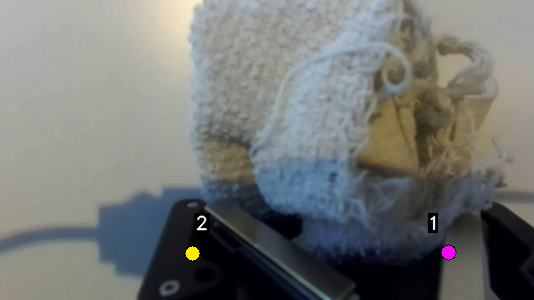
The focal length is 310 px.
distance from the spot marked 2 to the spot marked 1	6.9 centimetres
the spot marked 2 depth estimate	8.5 centimetres
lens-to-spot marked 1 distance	8.2 centimetres
